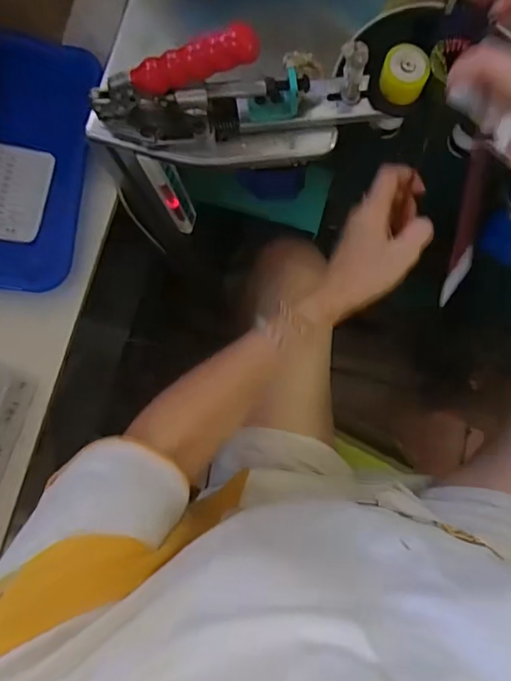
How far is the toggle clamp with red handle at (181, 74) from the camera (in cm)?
35.1
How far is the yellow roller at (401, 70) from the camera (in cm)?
37.9
